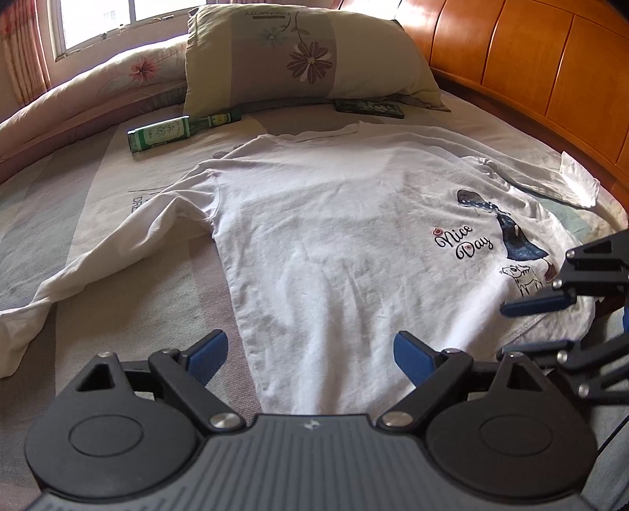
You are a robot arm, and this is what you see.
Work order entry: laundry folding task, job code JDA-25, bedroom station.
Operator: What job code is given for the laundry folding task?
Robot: JDA-25
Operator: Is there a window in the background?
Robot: Yes, at the upper left.
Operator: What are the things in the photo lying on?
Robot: A bed.
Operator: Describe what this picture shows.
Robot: A white long-sleeved top with a printed design is spread out on a bed with a flowered pillow and a green item nearby, while black gripper parts with blue pads show at the edges.
Operator: Is the white long-sleeved shirt located at (338, 243) more remote from the camera than the dark patterned phone located at (369, 108)? (yes/no)
Robot: no
Operator: Guess how far the flowered pillow located at (306, 59) is from the lens. Answer in a sentence.
Robot: The distance between the lens and the flowered pillow located at (306, 59) is 538 millimeters.
Operator: Give the depth of the spot at pixel (327, 316) relative to the camera. Answer in a sentence.
Robot: The distance between the lens and the spot at pixel (327, 316) is 233 millimeters.
